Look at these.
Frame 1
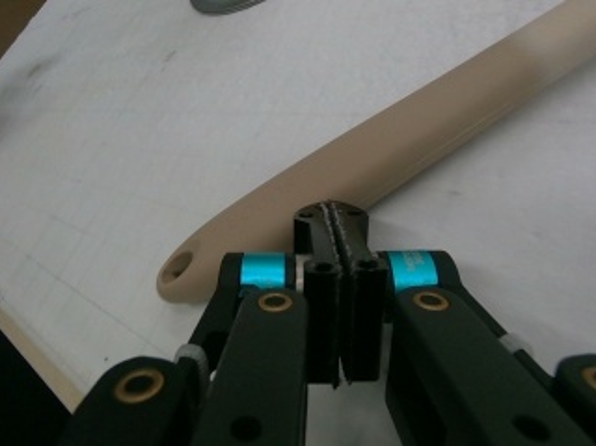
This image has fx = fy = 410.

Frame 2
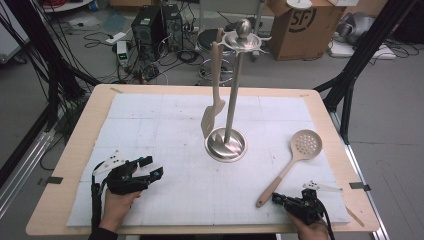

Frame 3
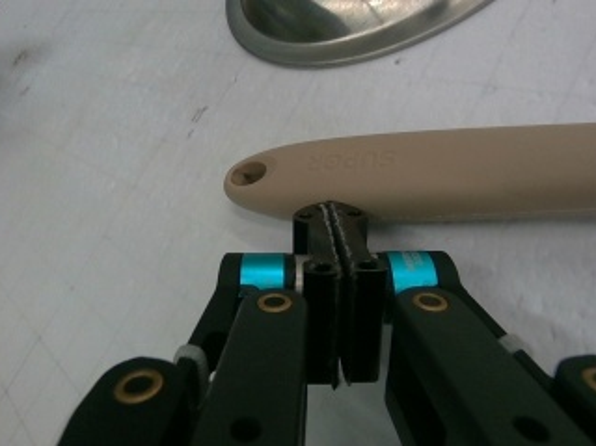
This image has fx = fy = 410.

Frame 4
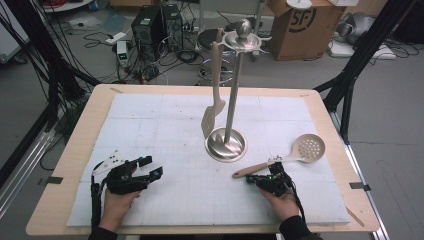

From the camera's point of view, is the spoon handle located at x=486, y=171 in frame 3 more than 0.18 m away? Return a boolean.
false
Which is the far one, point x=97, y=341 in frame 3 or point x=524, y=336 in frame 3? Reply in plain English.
Checking point x=97, y=341 in frame 3 against point x=524, y=336 in frame 3, the farther from the camera turns out to be point x=97, y=341 in frame 3.
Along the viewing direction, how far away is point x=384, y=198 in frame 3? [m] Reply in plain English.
The depth at point x=384, y=198 in frame 3 is 0.095 m.
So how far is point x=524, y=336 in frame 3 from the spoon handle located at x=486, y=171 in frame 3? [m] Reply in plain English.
Point x=524, y=336 in frame 3 and the spoon handle located at x=486, y=171 in frame 3 are 0.036 m apart.
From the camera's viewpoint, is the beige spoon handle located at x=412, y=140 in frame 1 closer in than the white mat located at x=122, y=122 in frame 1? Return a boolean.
true
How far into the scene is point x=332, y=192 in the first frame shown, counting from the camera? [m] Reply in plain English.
The depth of point x=332, y=192 in the first frame shown is 0.102 m.
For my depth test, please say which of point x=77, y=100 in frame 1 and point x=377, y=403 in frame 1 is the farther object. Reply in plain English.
Ranking point x=77, y=100 in frame 1 and point x=377, y=403 in frame 1 by depth, the farther comes out as point x=77, y=100 in frame 1.
